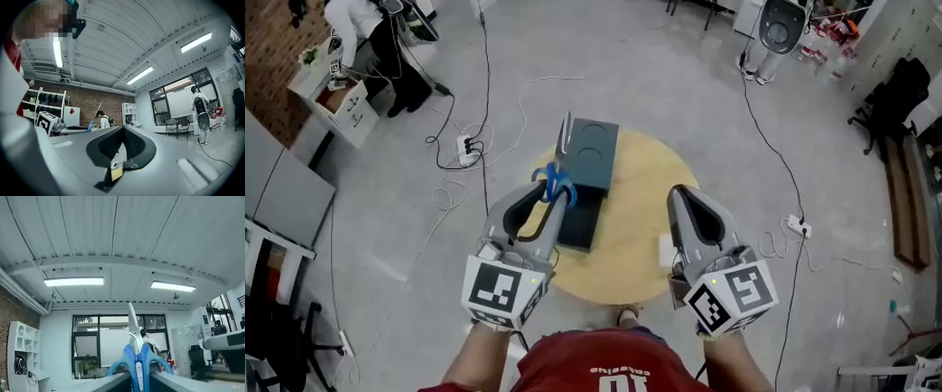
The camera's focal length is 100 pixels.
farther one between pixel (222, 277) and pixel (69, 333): Pixel (69, 333).
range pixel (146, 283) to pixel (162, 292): 0.76m.
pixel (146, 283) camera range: 2.62m.
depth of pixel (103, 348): 2.98m.
